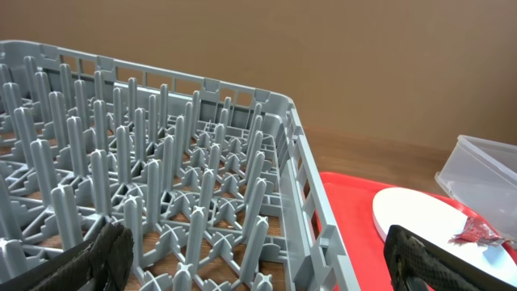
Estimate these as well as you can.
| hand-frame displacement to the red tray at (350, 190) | Right: 6 in, down: 7 in and forward: 11 in |
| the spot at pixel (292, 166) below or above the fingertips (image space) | Above |
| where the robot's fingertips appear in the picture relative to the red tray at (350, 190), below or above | Below |
